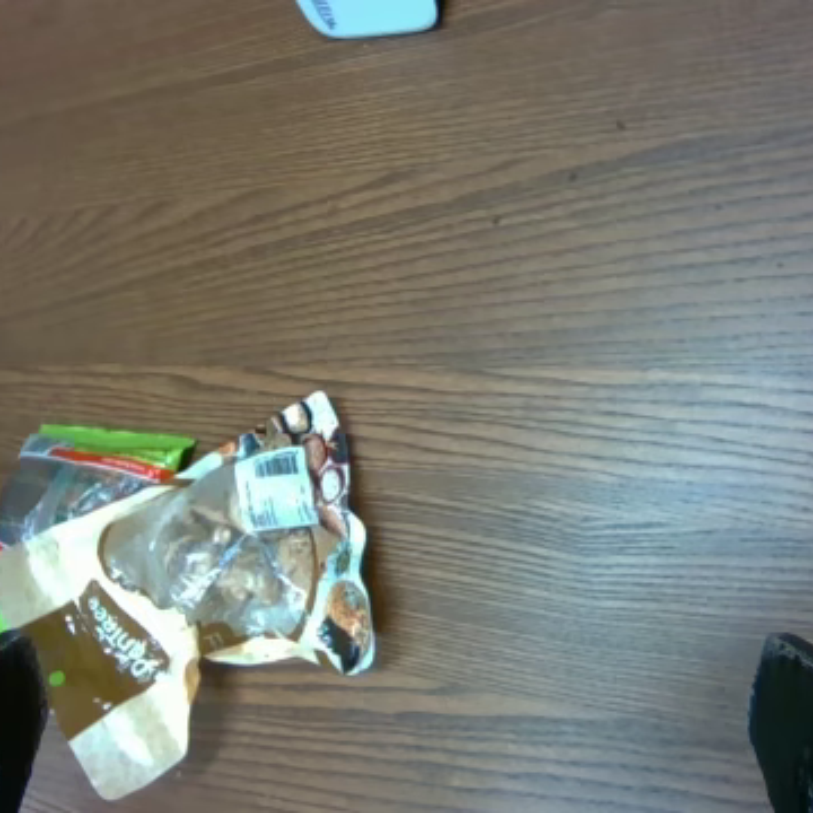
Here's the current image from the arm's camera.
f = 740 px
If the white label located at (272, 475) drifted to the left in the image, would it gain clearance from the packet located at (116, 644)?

No

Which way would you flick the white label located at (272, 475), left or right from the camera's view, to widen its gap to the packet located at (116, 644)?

Right

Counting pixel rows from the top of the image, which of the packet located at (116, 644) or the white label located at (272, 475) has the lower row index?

The white label

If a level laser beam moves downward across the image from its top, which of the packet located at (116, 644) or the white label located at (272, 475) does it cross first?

The white label

